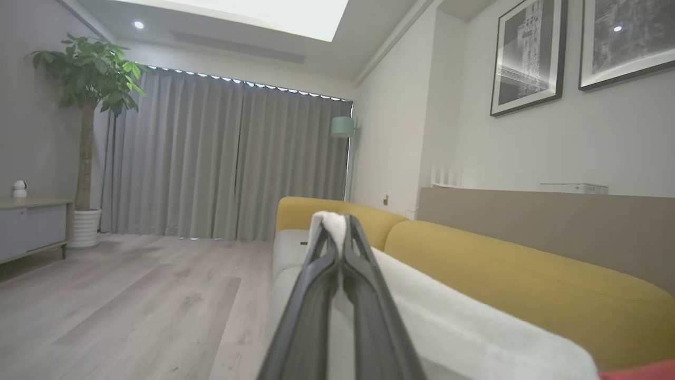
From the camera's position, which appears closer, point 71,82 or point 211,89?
point 71,82

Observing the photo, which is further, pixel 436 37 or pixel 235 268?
pixel 235 268

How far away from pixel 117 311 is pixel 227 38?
9.400 ft

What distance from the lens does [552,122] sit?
122.0cm

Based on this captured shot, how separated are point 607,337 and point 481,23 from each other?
200.4 centimetres

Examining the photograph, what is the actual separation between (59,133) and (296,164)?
2.397 m

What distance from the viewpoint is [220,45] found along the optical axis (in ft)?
9.946

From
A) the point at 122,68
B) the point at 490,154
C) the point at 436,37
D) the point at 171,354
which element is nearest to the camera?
the point at 171,354

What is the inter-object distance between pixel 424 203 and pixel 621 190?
0.962 meters

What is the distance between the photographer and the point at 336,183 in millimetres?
3690

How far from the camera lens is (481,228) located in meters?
1.252

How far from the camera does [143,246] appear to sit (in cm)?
264.0

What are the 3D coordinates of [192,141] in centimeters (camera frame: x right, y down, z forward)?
(-182.4, -75.8, 321.0)

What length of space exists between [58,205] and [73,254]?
51.8cm

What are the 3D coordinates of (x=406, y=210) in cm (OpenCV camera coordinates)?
(52.6, 6.8, 196.8)

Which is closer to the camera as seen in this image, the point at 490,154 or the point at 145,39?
the point at 490,154

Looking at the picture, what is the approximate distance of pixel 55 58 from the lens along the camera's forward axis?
6.591 feet

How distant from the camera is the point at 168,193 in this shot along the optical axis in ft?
10.448

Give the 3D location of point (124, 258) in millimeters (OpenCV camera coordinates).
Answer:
(-1900, 510, 2243)

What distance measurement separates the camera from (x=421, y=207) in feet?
5.873

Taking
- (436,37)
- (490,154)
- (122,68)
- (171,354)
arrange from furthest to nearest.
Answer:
1. (122,68)
2. (436,37)
3. (490,154)
4. (171,354)

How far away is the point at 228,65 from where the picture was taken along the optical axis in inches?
128.10

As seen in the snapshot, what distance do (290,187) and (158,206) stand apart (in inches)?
64.83
